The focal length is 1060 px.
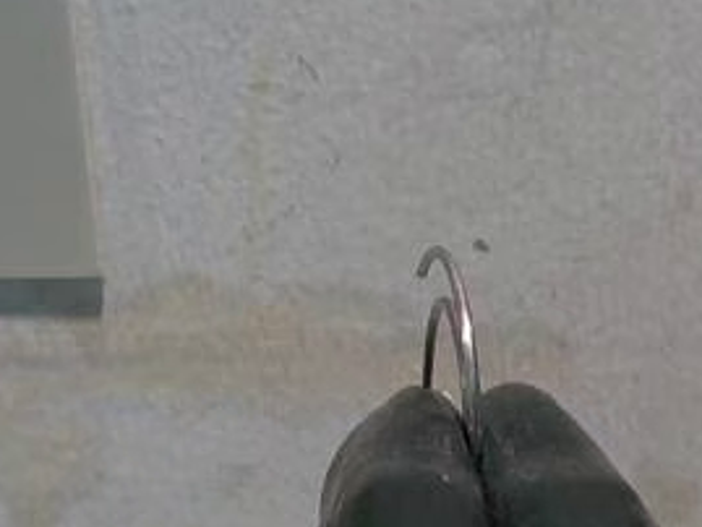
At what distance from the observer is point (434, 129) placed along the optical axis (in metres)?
0.258

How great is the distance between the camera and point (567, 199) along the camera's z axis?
26.0 cm

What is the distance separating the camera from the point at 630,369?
0.270m

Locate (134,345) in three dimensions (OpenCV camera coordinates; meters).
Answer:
(-0.058, 0.022, 0.280)

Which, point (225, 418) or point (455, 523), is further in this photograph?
point (225, 418)

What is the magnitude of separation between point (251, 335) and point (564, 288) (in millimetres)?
82

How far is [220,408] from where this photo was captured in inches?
11.12

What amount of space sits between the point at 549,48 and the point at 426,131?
0.113 ft

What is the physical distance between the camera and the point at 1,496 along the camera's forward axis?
0.296 m

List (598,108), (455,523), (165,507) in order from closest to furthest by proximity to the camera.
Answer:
(455,523)
(598,108)
(165,507)

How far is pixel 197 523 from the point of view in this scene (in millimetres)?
293

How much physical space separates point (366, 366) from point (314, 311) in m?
0.020

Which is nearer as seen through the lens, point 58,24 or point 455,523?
point 455,523

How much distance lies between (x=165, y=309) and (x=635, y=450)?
13.0 centimetres

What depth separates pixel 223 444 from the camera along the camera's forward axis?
0.936 ft

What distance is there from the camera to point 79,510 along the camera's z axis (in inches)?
11.62

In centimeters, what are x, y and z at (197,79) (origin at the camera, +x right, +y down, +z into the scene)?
(-3.7, -4.4, 25.9)
